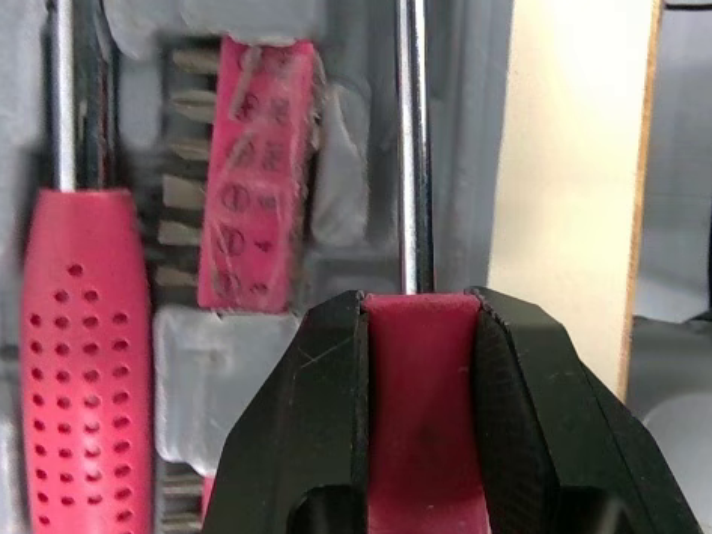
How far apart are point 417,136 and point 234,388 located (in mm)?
56

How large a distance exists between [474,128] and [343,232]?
0.103 ft

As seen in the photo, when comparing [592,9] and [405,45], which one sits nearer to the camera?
[405,45]

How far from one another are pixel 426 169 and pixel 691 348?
0.638 feet

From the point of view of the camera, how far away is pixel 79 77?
0.101 meters

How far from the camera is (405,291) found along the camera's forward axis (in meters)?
0.105

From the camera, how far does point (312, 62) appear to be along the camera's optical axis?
0.339ft

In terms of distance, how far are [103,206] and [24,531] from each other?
0.065 metres

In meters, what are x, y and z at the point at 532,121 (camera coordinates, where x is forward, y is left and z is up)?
(0.131, -0.039, 0.032)

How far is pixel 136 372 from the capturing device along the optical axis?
4.24 inches

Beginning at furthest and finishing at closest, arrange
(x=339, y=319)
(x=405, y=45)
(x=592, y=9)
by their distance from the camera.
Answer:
(x=592, y=9)
(x=405, y=45)
(x=339, y=319)

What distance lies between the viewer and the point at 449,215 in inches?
4.44

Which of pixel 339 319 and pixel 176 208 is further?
pixel 176 208

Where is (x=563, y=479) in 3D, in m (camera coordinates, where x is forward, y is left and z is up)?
(0.058, -0.020, -0.021)

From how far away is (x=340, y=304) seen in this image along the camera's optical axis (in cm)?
8.9

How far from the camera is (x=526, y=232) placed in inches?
5.26

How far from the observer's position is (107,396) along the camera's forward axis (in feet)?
0.345

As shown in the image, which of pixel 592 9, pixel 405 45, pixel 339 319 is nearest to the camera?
pixel 339 319

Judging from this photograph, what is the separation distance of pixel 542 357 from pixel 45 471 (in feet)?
0.295

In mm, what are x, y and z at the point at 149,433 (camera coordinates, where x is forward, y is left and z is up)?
(112, 39, -31)

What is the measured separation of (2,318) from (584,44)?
0.430 feet

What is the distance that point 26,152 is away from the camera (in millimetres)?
101
